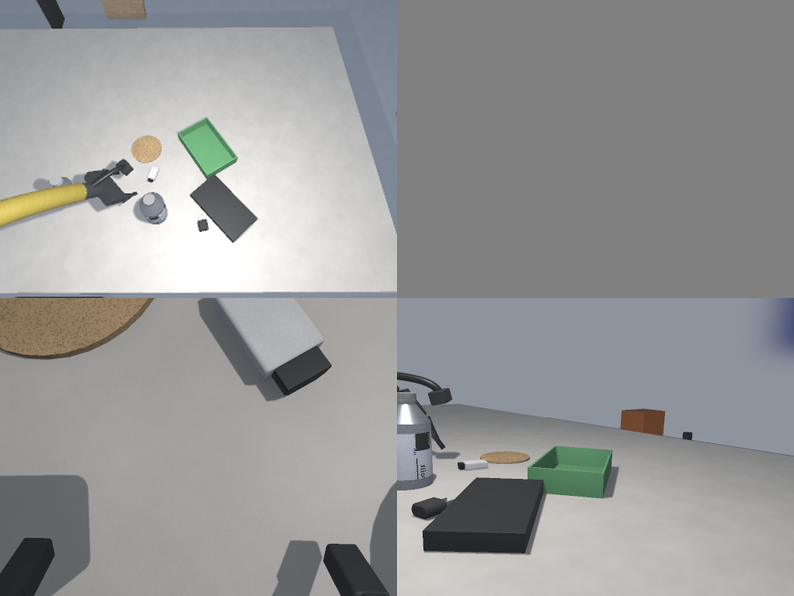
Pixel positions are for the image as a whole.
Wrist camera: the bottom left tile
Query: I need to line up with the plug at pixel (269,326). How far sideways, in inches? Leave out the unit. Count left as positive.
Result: -1.1
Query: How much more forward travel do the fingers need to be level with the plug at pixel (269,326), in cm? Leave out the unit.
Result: 4.2
